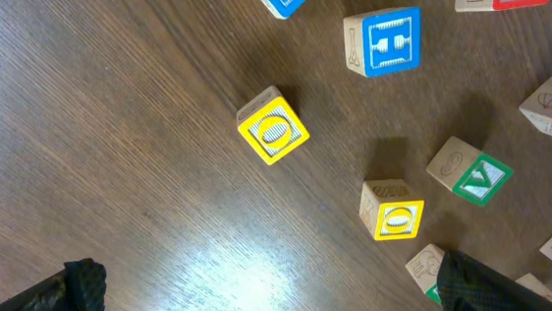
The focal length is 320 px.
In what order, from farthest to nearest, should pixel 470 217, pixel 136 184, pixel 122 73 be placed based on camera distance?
pixel 470 217 > pixel 136 184 > pixel 122 73

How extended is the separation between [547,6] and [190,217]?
10.47 inches

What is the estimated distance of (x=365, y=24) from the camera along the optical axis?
16.1 centimetres

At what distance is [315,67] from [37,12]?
0.520 feet

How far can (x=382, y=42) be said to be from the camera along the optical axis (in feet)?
0.546

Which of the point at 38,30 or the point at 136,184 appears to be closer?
the point at 38,30

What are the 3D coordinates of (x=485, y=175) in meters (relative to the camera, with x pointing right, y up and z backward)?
(0.133, -0.013, -0.208)

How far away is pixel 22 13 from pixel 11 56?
26 millimetres

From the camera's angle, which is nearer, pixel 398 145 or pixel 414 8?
pixel 414 8

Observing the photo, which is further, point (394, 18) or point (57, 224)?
point (57, 224)

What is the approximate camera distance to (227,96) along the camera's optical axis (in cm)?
19.9

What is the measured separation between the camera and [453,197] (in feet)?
0.824

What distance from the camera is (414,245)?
26.6cm

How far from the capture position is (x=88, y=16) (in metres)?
0.171

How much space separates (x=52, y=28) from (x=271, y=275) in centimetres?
22.6

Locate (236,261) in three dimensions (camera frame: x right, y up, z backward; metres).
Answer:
(-0.032, -0.084, -0.251)

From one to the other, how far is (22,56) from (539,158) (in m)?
0.355

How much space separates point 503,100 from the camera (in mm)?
223

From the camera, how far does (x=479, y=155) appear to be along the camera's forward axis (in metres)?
0.202

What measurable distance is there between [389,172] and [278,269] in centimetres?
11.6

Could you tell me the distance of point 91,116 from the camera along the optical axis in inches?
7.59

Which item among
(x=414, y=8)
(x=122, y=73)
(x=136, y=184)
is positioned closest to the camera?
(x=414, y=8)

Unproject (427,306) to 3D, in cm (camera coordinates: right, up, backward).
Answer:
(14.1, -14.0, -29.9)
